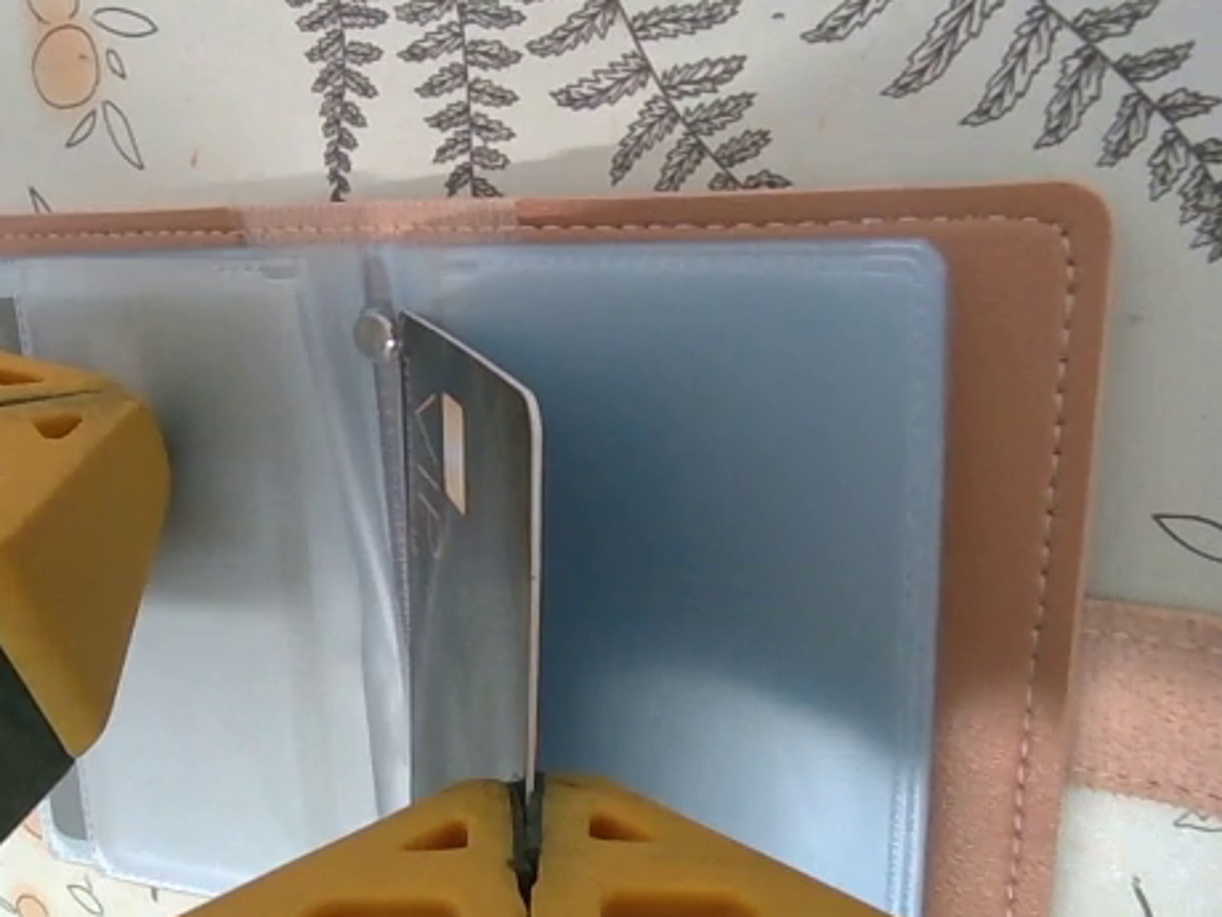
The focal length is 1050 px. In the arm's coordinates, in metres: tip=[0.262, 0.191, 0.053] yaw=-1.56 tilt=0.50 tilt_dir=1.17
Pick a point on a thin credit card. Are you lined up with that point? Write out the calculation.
Thin credit card: pixel (471, 437)
Going straight down, the gripper lands at: (666, 669)
Offset right in the picture ≈ -0.017 m
Offset up in the picture ≈ 0.031 m
Picture right, in the arm's axes = (cos(yaw), sin(yaw)) = (cos(-1.56), sin(-1.56)) = (0.011, -1.000)
Picture up, in the arm's axes = (-sin(yaw), cos(yaw)) = (1.000, 0.011)
Move = offset right × picture right + offset up × picture up = -0.017 × (0.011, -1.000) + 0.031 × (1.000, 0.011) = (0.031, 0.017) m
Goal = tip + move = (0.262, 0.191) + (0.031, 0.017) = (0.293, 0.208) m
Length of the move = √(0.031² + 0.017²) = 0.035 m
Lined up (within 0.02 m)? 0.035 ≥ 0.02, so no
